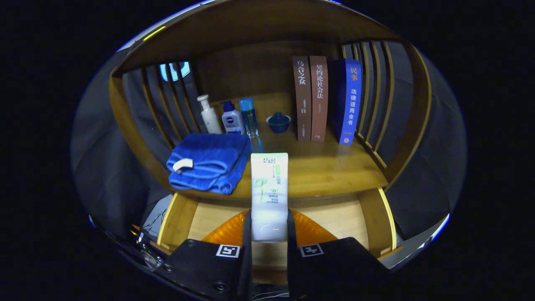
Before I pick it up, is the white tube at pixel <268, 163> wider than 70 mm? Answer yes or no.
No.

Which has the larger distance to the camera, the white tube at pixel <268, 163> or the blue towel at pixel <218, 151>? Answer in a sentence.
Between the blue towel at pixel <218, 151> and the white tube at pixel <268, 163>, the one that lies farther from the camera is the blue towel.

